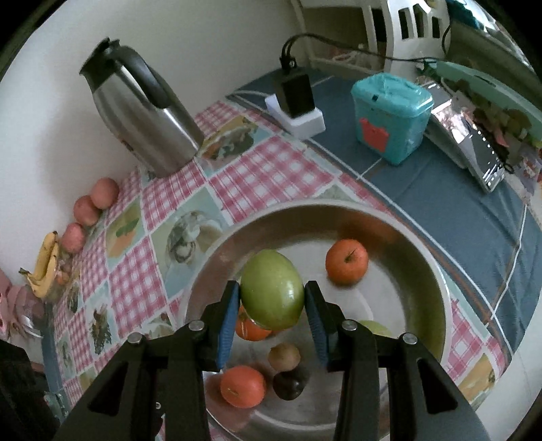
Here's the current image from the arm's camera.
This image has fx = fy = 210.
If a line-scan sensor read this frame column by column starting from the left edge, which would it capture first, the small dark round fruit at (288, 385) or the steel kettle at (138, 106)? the steel kettle
Comparing closeness to the camera, which of these claims is a mistake: the steel kettle at (138, 106) is nearer or the small dark round fruit at (288, 385) is nearer? the steel kettle is nearer
To touch the green apple at (271, 284), would the camera have to travel farther than the steel kettle at (138, 106) is from it? no
Working rightmost-first in the camera view, which should be grasped before the other, the small dark round fruit at (288, 385) or the steel kettle at (138, 106)? the small dark round fruit
Pushing the metal plate at (403, 293) rightward: does that bring it nearer the image centre? no
